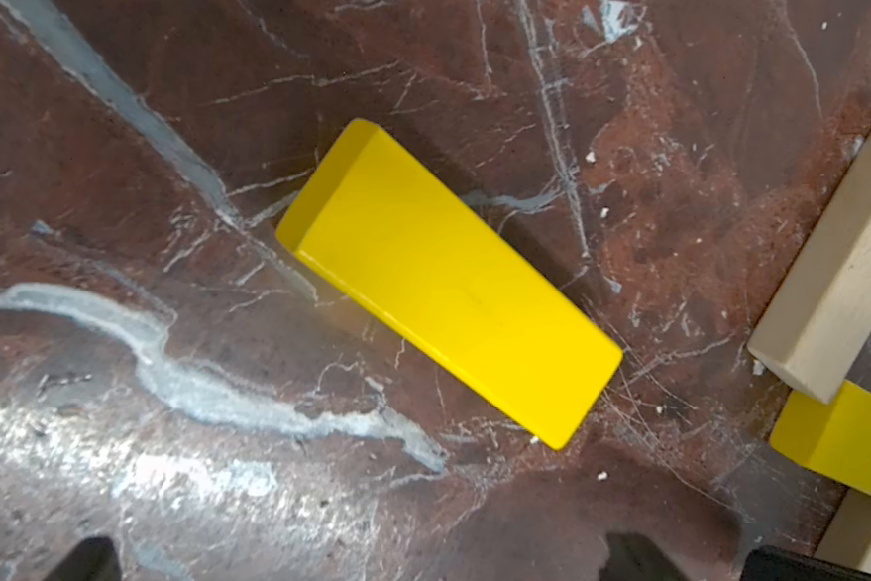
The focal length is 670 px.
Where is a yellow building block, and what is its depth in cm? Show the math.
Position in the image: (378, 223)
Edge pixels: (412, 344), (494, 233)
Size in the image = √((494 − 412)² + (344 − 233)²) = 138 px
Real size ≈ 2.9 cm
Distance = focal length × real size ÷ size in the image = 670 × 2.9 ÷ 138 = 14.1 cm
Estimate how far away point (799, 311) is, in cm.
20.2
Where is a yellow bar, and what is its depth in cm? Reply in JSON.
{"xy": [853, 437], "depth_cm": 21.8}
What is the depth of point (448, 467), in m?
0.176
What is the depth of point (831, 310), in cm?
20.0
